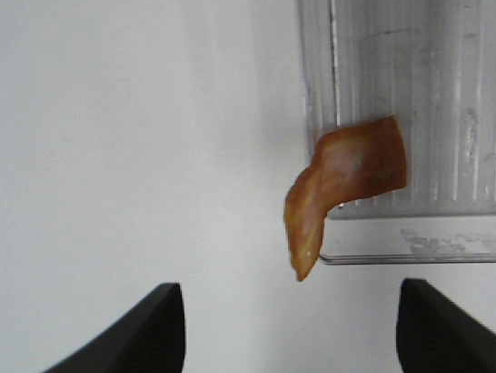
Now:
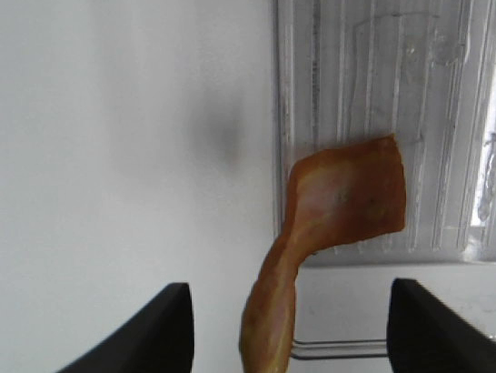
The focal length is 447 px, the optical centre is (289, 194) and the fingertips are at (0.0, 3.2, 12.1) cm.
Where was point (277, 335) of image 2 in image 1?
[309, 228]
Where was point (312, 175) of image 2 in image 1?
[336, 145]
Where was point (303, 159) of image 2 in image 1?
[328, 134]
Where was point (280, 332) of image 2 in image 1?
[311, 228]
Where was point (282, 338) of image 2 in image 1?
[313, 235]
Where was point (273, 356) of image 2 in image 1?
[306, 240]
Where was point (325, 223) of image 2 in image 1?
[347, 182]
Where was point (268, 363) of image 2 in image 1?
[303, 243]
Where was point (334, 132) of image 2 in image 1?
[350, 116]
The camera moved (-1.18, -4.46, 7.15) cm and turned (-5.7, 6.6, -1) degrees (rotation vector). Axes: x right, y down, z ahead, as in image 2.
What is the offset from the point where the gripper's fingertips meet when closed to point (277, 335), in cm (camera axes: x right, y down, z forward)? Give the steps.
Same point in image 1: (309, 228)
Lens distortion: small
Without the rotation = (309, 228) rotated by (5.7, -6.6, 1) degrees = (257, 183)
Shift in y = 183 − 335 = -152 px
Pixels from centre = 183 − 194 = -11 px
Depth = (focal length × move down − pixels from centre × move ahead) ÷ shift = (447 × (-4.46) − (-11) × 7.15) ÷ (-152) = (-1993.62 − (-78.65)) ÷ (-152) = -1914.97 ÷ (-152) = 12.6 cm
Right of the camera = (x − centre x) × depth ÷ focal length = (277 − 289) × 12.6 ÷ 447 = -0.3 cm
Down from the camera = (y − centre y) × depth ÷ focal length = (335 − 194) × 12.6 ÷ 447 = 4.0 cm
Offset = (right, down, depth) − fingertips = (-0.3, 4.0, 12.6) − (0.0, 3.2, 12.1) = (-0.3, 0.8, 0.5) cm
Between the fingers? yes
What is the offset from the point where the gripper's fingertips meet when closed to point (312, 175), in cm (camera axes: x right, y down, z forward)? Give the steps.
Same point in image 1: (336, 145)
Lens distortion: small
Without the rotation = (336, 145) rotated by (5.7, -6.6, 1) degrees = (286, 100)
Shift in y = 100 − 175 = -75 px
Pixels from centre = 100 − 194 = -94 px
Depth = (focal length × move down − pixels from centre × move ahead) ÷ shift = (447 × (-4.46) − (-94) × 7.15) ÷ (-75) = (-1993.62 − (-672.1)) ÷ (-75) = -1321.52 ÷ (-75) = 17.6 cm
Right of the camera = (x − centre x) × depth ÷ focal length = (312 − 289) × 17.6 ÷ 447 = 0.9 cm
Down from the camera = (y − centre y) × depth ÷ focal length = (175 − 194) × 17.6 ÷ 447 = -0.7 cm
Offset = (right, down, depth) − fingertips = (0.9, -0.7, 17.6) − (0.0, 3.2, 12.1) = (0.9, -3.9, 5.5) cm
Between the fingers? no
